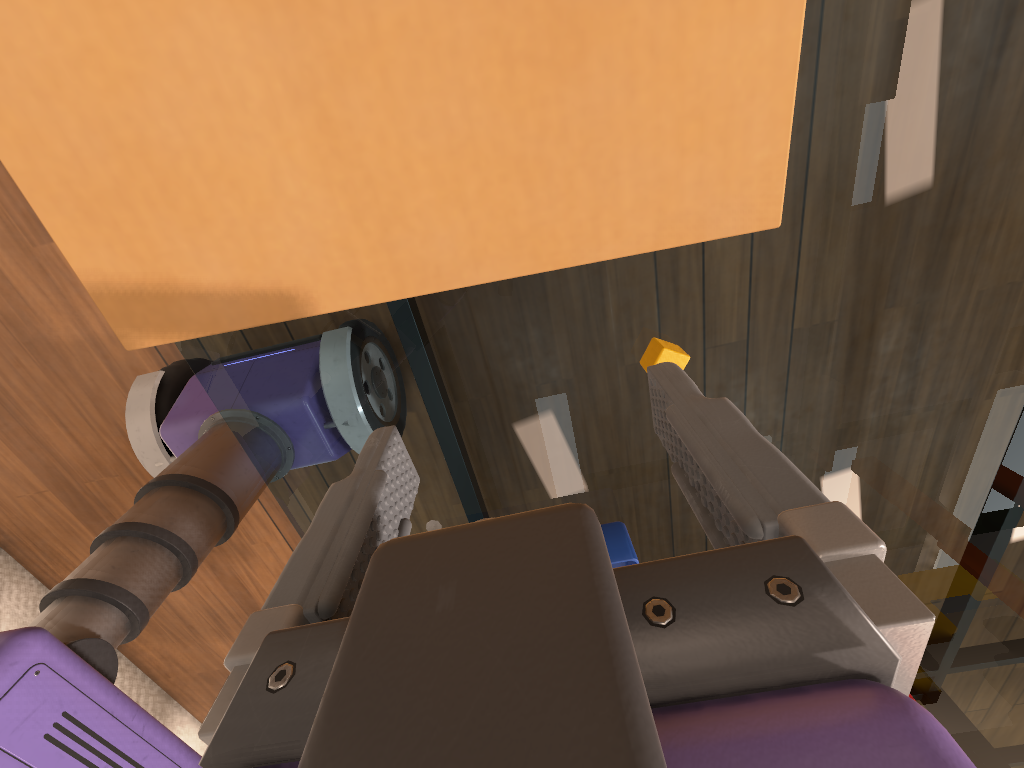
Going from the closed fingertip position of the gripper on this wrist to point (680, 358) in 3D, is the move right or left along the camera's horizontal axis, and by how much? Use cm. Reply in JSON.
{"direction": "right", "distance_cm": 14.0}

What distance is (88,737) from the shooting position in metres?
0.371

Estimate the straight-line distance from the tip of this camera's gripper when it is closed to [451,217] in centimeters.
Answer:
11.4

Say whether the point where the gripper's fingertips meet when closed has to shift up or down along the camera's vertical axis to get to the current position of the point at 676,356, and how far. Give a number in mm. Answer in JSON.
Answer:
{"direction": "up", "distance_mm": 40}

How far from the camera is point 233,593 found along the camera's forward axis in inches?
65.21

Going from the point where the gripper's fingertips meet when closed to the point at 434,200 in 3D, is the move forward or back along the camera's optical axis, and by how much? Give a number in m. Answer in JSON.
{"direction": "forward", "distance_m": 0.041}

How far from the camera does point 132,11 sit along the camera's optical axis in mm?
164

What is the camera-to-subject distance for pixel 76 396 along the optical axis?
1237 mm

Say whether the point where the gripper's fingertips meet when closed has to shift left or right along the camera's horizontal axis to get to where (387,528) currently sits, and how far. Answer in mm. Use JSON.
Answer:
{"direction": "left", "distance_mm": 45}

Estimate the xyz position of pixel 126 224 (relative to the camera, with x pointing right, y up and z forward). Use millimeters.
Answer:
(-187, 77, 199)

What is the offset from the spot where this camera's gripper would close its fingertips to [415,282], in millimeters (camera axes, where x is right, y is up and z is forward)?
(-56, 70, 58)

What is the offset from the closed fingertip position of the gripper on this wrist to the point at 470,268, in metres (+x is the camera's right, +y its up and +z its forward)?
(-0.027, 0.077, 0.056)

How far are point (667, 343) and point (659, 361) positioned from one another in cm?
2.5

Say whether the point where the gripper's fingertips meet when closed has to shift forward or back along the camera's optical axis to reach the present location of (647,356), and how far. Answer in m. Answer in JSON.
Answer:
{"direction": "forward", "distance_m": 0.214}

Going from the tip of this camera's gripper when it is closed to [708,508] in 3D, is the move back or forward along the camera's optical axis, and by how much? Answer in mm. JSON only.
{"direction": "back", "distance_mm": 47}

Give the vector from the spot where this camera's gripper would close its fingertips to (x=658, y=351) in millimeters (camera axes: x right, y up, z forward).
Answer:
(122, 45, 197)

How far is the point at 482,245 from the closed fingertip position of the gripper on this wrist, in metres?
0.103

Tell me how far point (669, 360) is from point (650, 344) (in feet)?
0.085

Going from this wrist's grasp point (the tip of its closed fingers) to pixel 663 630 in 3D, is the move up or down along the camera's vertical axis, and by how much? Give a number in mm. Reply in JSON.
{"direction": "down", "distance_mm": 19}

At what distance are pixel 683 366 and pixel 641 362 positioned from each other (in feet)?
0.122
